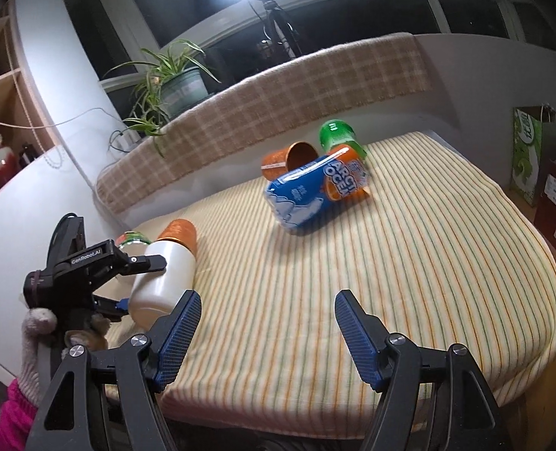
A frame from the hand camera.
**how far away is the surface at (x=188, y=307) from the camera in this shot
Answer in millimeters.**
96 millimeters

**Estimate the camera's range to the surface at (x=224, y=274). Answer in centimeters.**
28.4 centimeters

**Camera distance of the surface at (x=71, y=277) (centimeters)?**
14.7 centimeters

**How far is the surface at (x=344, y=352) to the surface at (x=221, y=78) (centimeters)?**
132.8 centimeters

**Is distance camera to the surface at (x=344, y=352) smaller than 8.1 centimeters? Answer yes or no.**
No

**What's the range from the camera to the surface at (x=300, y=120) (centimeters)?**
43.4 centimeters

